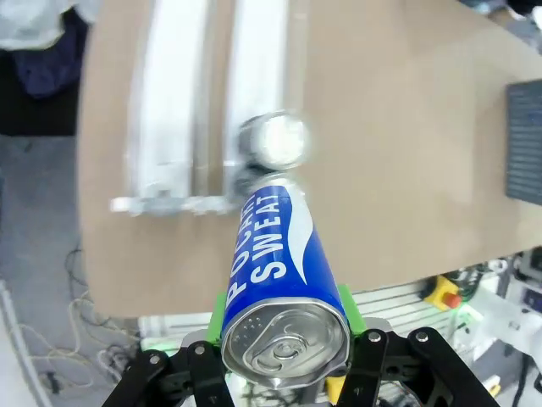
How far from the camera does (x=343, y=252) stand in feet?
1.59

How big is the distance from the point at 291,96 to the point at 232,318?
0.37m

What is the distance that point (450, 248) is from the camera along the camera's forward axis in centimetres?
55.4

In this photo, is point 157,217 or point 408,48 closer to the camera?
point 157,217

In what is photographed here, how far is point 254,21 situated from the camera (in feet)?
1.22

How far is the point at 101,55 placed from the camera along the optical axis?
1.106ft

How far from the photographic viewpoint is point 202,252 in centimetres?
42.7

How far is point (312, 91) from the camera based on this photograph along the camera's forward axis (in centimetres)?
42.4

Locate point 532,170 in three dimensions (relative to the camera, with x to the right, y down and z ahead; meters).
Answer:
(0.574, -0.083, 0.498)

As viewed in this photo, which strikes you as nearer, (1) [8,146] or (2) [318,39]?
(2) [318,39]

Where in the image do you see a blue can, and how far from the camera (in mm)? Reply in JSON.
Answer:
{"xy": [275, 255], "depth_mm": 128}

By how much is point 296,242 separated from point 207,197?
0.943 feet

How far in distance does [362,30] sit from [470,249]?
0.50m

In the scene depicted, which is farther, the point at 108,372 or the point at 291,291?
the point at 108,372

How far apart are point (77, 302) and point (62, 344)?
0.959 feet

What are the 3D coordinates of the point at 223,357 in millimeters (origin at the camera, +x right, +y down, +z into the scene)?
(-17, 55, 104)

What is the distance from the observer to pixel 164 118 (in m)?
0.37

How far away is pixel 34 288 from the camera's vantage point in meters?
1.13
